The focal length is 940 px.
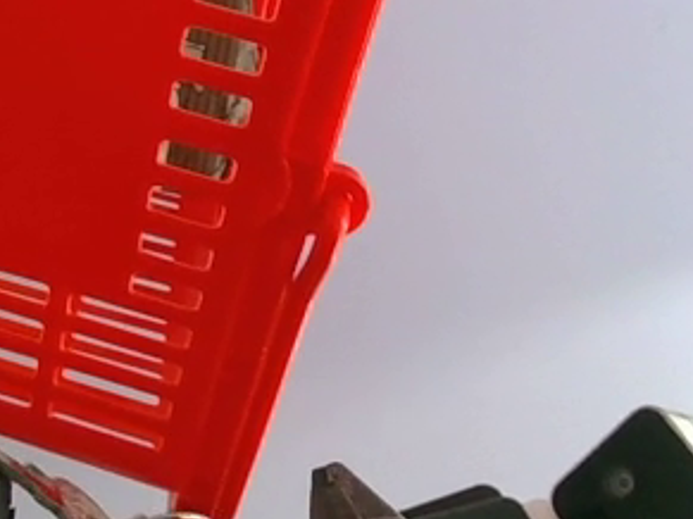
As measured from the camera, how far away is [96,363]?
1.021 feet

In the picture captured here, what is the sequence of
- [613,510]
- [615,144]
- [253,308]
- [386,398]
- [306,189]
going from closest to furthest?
1. [613,510]
2. [306,189]
3. [253,308]
4. [386,398]
5. [615,144]

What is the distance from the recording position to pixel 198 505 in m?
0.329

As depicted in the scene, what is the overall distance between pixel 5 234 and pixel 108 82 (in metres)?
0.062

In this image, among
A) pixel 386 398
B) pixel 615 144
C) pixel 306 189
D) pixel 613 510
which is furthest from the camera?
pixel 615 144

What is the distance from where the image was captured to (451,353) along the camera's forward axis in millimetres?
822

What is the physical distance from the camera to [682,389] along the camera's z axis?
0.861m

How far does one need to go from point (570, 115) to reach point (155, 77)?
0.646 meters

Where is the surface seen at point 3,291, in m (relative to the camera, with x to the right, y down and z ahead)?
(-0.115, 0.010, 0.301)

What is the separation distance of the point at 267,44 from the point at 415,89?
59.0cm

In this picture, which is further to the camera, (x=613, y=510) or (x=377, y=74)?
(x=377, y=74)

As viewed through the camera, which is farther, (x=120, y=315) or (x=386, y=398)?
(x=386, y=398)

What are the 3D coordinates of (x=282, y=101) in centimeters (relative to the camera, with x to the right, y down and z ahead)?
(-1.8, -4.3, 26.3)

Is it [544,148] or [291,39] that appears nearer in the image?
[291,39]

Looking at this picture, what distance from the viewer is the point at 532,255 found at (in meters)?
0.844

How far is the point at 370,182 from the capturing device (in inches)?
32.34

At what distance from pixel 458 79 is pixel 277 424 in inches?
13.16

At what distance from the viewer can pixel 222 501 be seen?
0.326 meters

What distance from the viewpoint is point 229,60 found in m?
0.291

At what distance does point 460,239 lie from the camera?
0.833 metres

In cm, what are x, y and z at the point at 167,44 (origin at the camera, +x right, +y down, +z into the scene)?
(-5.0, -5.9, 26.2)

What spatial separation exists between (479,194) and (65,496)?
0.714 meters

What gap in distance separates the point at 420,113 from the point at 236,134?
580 millimetres
